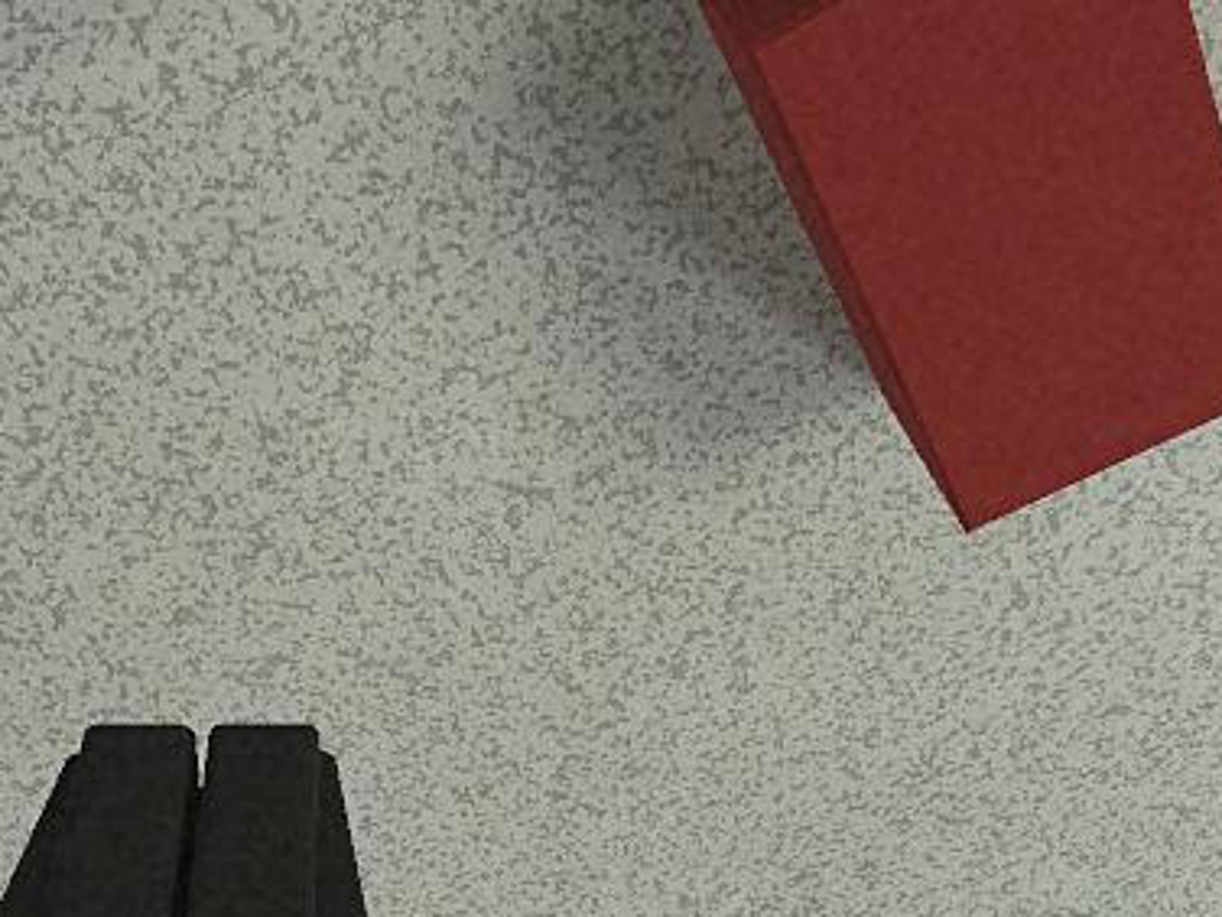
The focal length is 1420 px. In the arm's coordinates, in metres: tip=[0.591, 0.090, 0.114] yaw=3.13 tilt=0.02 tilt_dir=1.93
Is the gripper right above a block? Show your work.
Block: at (1015, 222)
Where the gripper would land: (282, 96)
Gap right in the picture ≈ 0.089 m
Gap up in the picture ≈ -0.001 m
Picture right, in the arm's axes = (cos(yaw), sin(yaw)) = (cos(3.13), sin(3.13)) = (-1.000, 0.012)
Picture up, in the arm's axes = (-sin(yaw), cos(yaw)) = (-0.012, -1.000)
Move = gap right × picture right + gap up × picture up = 0.089 × (-1.000, 0.012) + (-0.001) × (-0.012, -1.000) = (-0.089, 0.002) m
New position = tip + move = (0.591, 0.090) + (-0.089, 0.002) = (0.502, 0.092) m
Length of the move = √((-0.089)² + 0.002²) = 0.089 m
Lined up (within 0.02 m)? 0.089 ≥ 0.02, so no
